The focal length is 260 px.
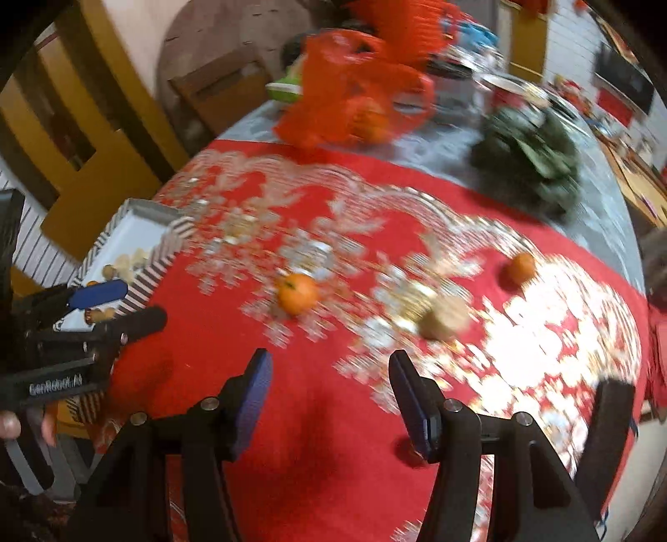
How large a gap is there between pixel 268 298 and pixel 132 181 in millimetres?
740

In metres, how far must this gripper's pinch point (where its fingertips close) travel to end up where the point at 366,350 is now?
0.077

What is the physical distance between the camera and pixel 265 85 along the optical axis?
0.760 meters

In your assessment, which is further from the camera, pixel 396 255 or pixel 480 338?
pixel 396 255

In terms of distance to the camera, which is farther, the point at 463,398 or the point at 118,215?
the point at 118,215

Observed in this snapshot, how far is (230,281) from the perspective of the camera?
256mm

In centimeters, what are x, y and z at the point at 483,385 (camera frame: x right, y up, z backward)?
(12.3, -7.8, -16.6)

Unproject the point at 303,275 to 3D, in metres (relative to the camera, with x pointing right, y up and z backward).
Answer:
(-0.022, 0.010, -0.212)

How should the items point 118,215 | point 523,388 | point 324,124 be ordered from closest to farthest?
point 523,388 → point 324,124 → point 118,215

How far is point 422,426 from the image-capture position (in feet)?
0.229

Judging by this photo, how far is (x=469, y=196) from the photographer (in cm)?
25.4

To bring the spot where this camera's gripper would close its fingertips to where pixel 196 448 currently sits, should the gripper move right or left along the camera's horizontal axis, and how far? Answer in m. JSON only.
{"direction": "left", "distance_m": 0.039}

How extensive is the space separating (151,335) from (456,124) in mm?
548

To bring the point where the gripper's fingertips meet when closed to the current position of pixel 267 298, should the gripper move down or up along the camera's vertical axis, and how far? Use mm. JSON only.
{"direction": "up", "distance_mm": 26}

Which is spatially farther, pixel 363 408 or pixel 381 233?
pixel 381 233

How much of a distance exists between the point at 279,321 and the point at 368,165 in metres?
0.224

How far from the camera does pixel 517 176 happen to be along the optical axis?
22.3 cm

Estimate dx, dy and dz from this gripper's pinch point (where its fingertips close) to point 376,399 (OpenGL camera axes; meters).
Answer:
(0.035, -0.049, -0.051)

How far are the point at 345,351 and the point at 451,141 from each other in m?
0.348

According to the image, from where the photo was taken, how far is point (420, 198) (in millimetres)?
262

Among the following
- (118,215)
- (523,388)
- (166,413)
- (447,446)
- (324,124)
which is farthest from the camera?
(118,215)

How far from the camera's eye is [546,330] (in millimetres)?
170

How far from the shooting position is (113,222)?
13.43 inches

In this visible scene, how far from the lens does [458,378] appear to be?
0.571ft

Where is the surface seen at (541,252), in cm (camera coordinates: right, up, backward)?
(23.0, 3.8, -20.4)

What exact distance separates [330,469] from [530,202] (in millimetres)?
352
